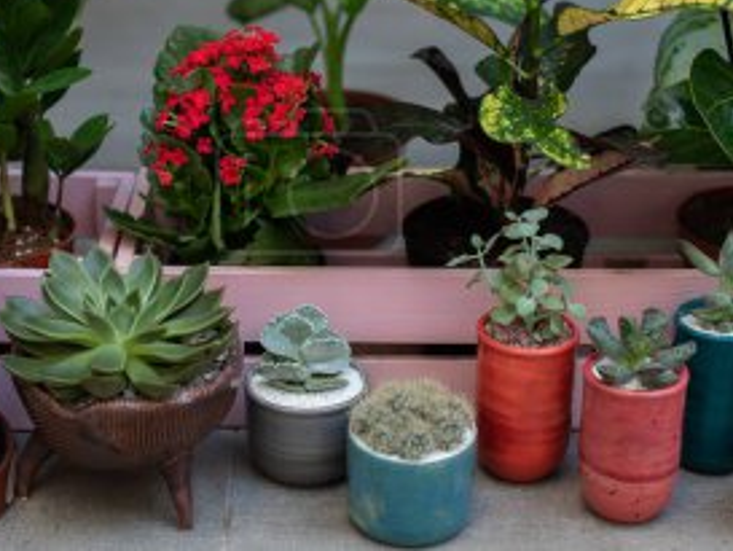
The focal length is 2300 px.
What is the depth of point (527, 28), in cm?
139.0
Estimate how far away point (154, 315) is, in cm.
129.2
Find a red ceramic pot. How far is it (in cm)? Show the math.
Location: (524, 404)
Edges: (519, 482), (527, 348)
Span in the image = sqrt((527 - 519)**2 + (482 - 348)**2) = 134 px
True span ~ 7.8 cm
Depth = focal length * true span / span in the image = 2300 * 7.8 / 134 = 133.9 cm
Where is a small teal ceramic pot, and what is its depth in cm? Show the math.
Location: (720, 393)
Edges: (702, 299), (715, 474)
Span in the image = sqrt((715 - 702)**2 + (474 - 299)**2) = 175 px
True span ~ 10.3 cm
Depth = focal length * true span / span in the image = 2300 * 10.3 / 175 = 135.4 cm
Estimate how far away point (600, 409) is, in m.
1.30
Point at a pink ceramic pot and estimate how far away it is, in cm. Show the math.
Location: (629, 447)
Edges: (626, 522), (632, 391)
Span in the image = sqrt((632 - 626)**2 + (522 - 391)**2) = 131 px
True span ~ 7.5 cm
Depth = focal length * true span / span in the image = 2300 * 7.5 / 131 = 131.7 cm
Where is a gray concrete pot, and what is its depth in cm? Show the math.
Location: (299, 431)
Edges: (251, 447), (366, 388)
Span in the image = sqrt((366 - 251)**2 + (447 - 388)**2) = 129 px
True span ~ 7.6 cm
Depth = focal length * true span / span in the image = 2300 * 7.6 / 129 = 135.5 cm
